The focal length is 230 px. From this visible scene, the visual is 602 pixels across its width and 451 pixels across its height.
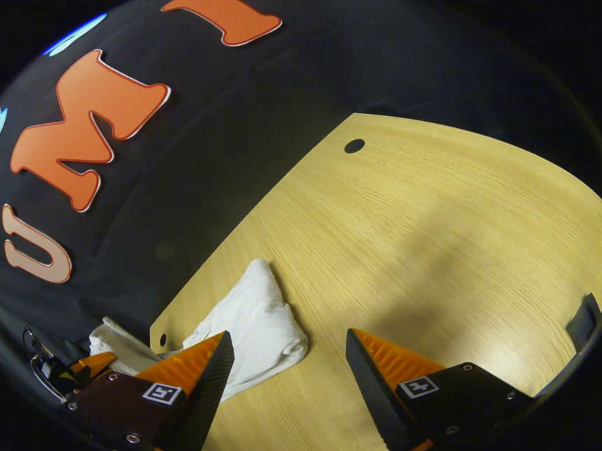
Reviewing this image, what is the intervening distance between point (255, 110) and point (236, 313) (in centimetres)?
45.5

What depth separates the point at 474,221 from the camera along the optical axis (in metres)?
0.226

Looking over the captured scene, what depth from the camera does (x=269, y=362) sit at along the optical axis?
24.8 cm

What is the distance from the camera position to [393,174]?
35.6 cm

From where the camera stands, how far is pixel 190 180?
0.434m

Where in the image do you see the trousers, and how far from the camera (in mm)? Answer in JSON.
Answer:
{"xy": [252, 324], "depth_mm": 312}

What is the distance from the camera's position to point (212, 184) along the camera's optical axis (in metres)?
0.469

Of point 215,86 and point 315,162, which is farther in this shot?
point 315,162

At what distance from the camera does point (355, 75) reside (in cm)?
46.5

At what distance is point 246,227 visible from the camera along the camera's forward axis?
0.532 m

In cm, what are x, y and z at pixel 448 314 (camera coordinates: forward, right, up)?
(18.6, 16.2, -10.3)

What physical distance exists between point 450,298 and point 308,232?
0.848 ft

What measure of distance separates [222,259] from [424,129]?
56.4 cm

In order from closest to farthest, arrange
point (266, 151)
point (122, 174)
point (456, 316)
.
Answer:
1. point (456, 316)
2. point (122, 174)
3. point (266, 151)

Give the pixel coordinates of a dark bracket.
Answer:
(586, 317)

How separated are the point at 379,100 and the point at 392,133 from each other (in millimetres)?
209

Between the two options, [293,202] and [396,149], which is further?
[293,202]

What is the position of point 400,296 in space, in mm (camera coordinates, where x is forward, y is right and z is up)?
(233, 119, -91)

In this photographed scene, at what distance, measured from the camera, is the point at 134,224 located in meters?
0.409
